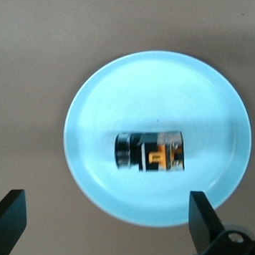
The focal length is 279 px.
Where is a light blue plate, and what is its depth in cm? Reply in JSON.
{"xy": [158, 87], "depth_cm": 27.5}
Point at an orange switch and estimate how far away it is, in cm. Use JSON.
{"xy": [150, 150], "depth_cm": 26.1}
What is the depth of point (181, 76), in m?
0.269
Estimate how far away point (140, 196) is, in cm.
30.7
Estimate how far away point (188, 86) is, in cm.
27.1
